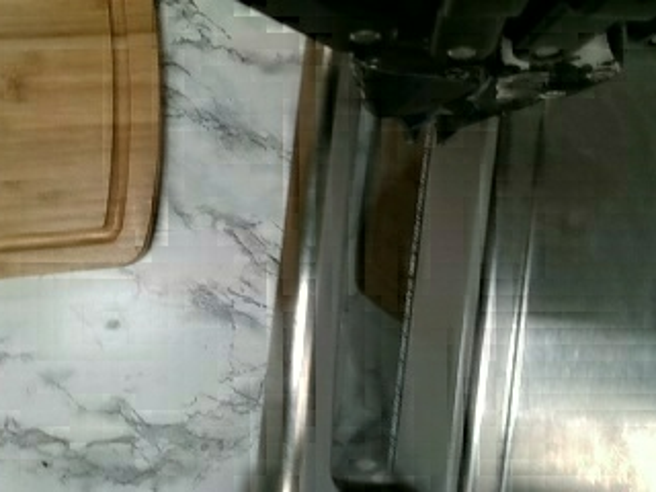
Question: need distance the spot at [259, 294] to the spot at [236, 242]
Report lengths in cm. No need to be exact.
Answer: roughly 3 cm

Question: Is distance camera to the spot at [173, 240] smaller than 94 cm? True or false?
Answer: true

Question: Guess how far the spot at [236, 242] is from the lens. Report lengths in cm. No need to be exact.
Answer: roughly 39 cm

Question: Could you tell me how far apart the spot at [195, 306] and the spot at [173, 240] really are? Report lengths in cm. No need to be exact.
Answer: roughly 4 cm

Question: What is the true 3D distance from the spot at [62, 306] to the spot at [105, 154]? Report lengths in cm. No need to be exact.
Answer: roughly 9 cm

Question: How much distance separates the camera from the spot at [259, 294]? Report lengths in cm. No need to be exact.
Answer: roughly 39 cm

Question: The spot at [62, 306] — depth? Report lengths in cm. No need to be exact.
Answer: roughly 37 cm

Question: what is distance of the spot at [195, 306] to the camera
Report lengths in cm. No need to be exact.
Answer: roughly 38 cm

